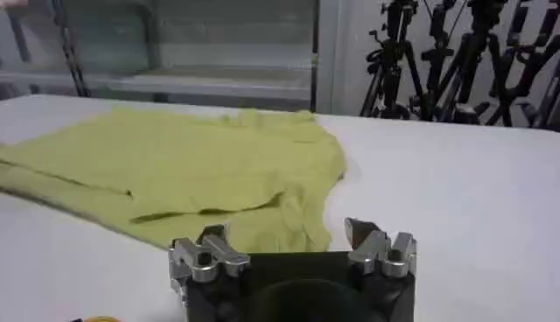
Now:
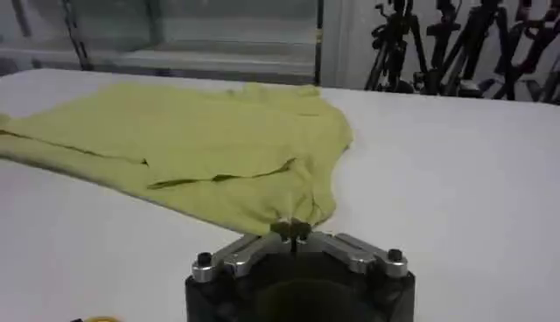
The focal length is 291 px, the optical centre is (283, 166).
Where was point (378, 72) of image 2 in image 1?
[374, 96]
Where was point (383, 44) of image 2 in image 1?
[378, 69]
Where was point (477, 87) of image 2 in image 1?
[472, 110]
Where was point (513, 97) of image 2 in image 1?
[509, 120]
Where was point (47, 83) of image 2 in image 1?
[38, 109]
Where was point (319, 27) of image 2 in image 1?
[315, 52]
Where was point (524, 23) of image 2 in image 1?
[515, 48]
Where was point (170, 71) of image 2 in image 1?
[167, 96]
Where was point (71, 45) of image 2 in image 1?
[68, 70]
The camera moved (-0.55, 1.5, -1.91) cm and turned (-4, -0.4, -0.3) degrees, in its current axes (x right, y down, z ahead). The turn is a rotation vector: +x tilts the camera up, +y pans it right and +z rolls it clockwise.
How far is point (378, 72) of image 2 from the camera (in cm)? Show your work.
In image 1: (374, 96)
Lens distortion: small
With the camera's turn undone = (374, 96) rotated by (4, 0.4, 0.3) degrees = (378, 74)
Parallax in y = 74 - 72 = 2 px, too small to triangulate
Depth by eye ≈ 104.2 cm
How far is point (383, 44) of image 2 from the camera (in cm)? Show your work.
In image 1: (378, 69)
Lens distortion: small
With the camera's turn undone = (378, 69) rotated by (4, 0.4, 0.3) degrees = (383, 46)
Parallax in y = 46 - 44 = 2 px, too small to triangulate
Depth by eye ≈ 99.1 cm
